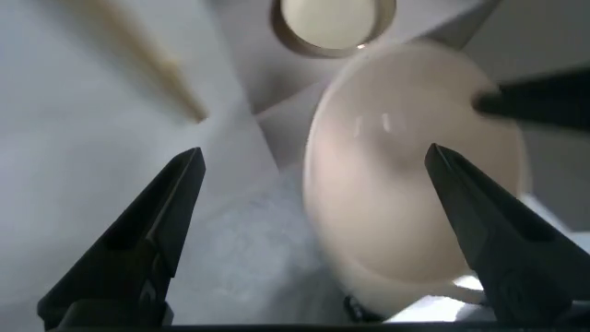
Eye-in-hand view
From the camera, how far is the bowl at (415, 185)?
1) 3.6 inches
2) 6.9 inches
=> 2
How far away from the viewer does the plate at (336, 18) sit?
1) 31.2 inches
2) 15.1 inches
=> 2
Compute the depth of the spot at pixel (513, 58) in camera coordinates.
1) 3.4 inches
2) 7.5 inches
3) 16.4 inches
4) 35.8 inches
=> 3
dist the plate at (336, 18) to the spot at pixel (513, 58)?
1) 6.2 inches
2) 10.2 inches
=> 2
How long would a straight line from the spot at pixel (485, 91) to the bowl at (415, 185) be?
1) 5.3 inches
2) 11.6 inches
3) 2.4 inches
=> 3
